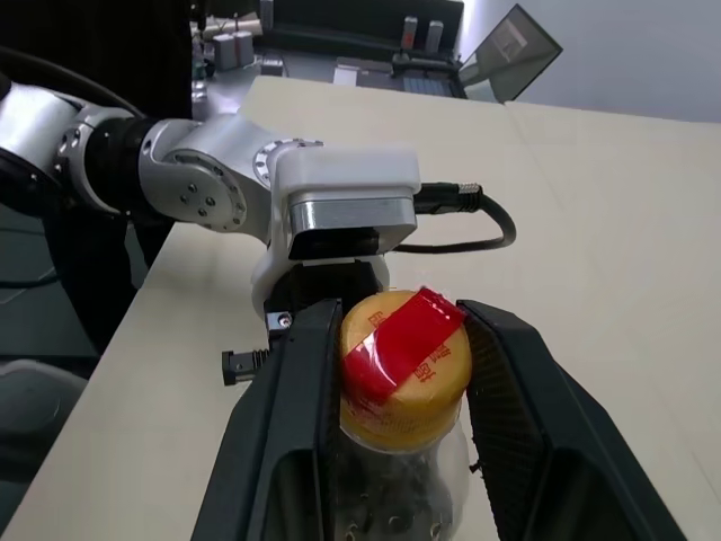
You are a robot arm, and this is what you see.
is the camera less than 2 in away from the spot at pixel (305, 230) No
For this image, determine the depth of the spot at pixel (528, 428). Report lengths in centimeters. 6 cm
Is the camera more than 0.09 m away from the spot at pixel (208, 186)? Yes
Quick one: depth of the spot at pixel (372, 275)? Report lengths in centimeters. 19 cm
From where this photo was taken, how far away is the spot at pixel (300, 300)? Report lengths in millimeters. 167 mm
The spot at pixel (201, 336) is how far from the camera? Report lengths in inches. 13 in
